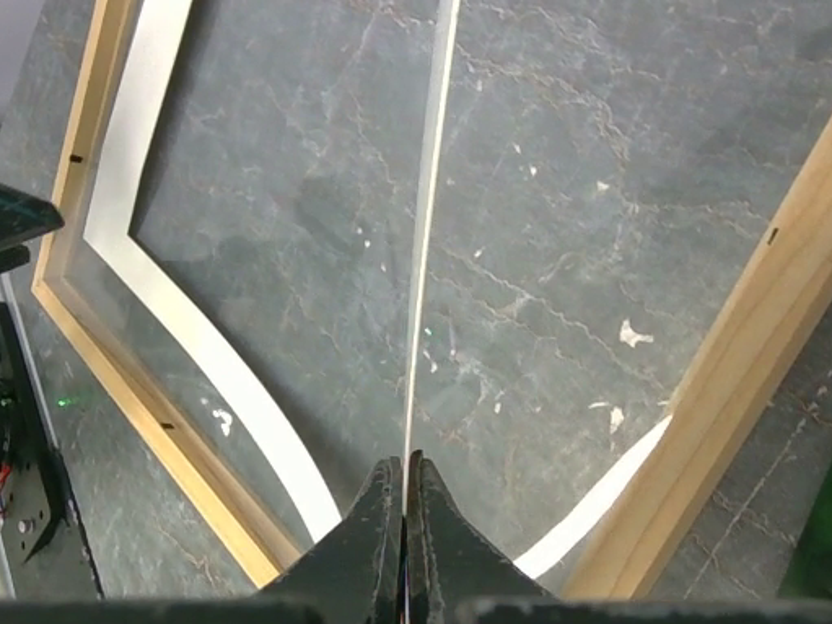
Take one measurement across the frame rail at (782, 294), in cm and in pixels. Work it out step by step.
True span ~ 2.0 cm
Endpoints: (744, 271), (820, 316)
Span in pixels = sqrt((820 - 744)**2 + (316 - 271)**2) = 88 px
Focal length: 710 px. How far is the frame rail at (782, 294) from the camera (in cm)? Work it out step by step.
Depth = focal length * true span / span in pixels = 710 * 2.0 / 88 = 16.1 cm
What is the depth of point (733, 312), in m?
0.172
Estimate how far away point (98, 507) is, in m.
0.434
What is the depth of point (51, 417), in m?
0.484
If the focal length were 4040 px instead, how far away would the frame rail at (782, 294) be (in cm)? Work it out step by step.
Depth = focal length * true span / span in pixels = 4040 * 2.0 / 88 = 91.8 cm
